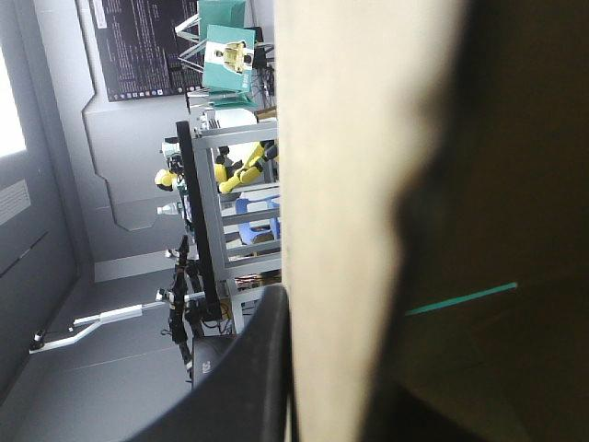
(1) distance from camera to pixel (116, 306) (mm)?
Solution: 4581 mm from the camera.
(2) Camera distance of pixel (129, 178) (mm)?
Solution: 4830 mm from the camera.
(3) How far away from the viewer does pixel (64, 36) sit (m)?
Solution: Roughly 4.375 m from the viewpoint.
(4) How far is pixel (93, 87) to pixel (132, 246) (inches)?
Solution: Roughly 67.5 in.
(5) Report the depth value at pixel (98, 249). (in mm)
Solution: The depth is 5012 mm.
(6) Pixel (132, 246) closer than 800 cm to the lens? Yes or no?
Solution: Yes
